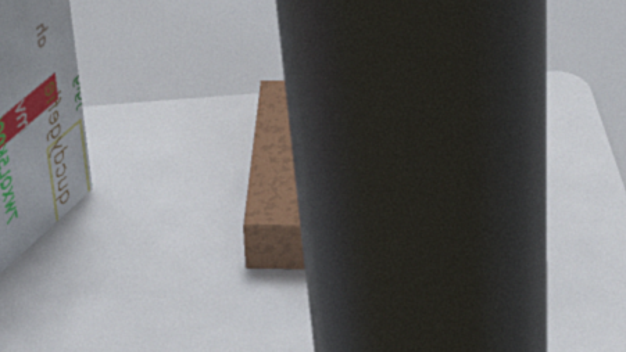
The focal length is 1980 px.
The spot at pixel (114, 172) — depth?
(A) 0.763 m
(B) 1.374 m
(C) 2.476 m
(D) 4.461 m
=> (A) 0.763 m
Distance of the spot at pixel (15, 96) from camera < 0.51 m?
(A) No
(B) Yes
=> (A) No
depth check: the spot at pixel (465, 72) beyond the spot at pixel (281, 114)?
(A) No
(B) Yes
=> (A) No
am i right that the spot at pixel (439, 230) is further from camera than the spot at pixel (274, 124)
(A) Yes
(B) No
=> (B) No
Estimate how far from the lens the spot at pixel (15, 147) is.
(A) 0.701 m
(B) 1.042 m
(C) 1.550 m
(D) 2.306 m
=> (A) 0.701 m
